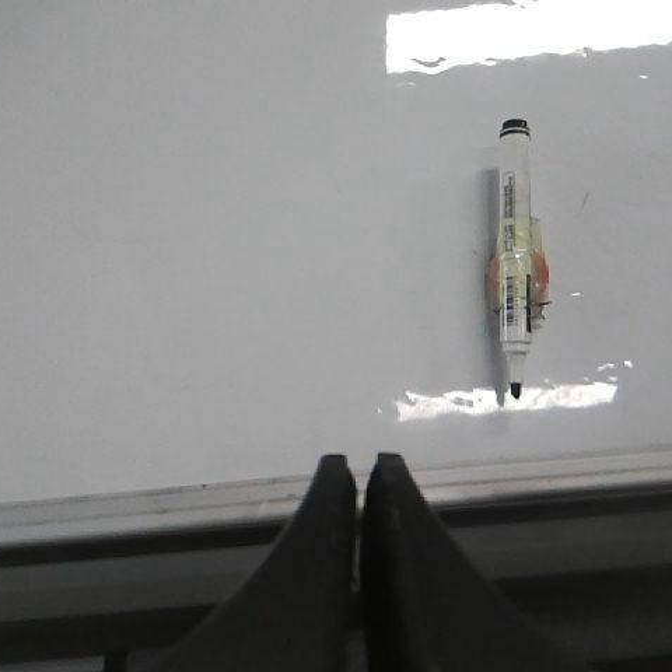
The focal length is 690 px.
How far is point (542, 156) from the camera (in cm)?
36.9
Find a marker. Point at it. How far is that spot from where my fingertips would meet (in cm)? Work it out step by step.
Where the fingertips would meet: pixel (358, 504), depth: about 11.6 cm
Marker: pixel (517, 230), depth: about 33.1 cm
Forward = object depth - fingertip depth = 33.1 - 11.6 = 21.5 cm
Right of the fingertips: about 7.5 cm
Down from the fingertips: about -7.0 cm
Straight-line distance = sqrt(forward^2 + right^2 + down^2) = sqrt(21.5^2 + 7.5^2 + (-7.0)^2) = 23.8 cm
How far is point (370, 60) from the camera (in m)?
0.380
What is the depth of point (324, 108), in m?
0.373
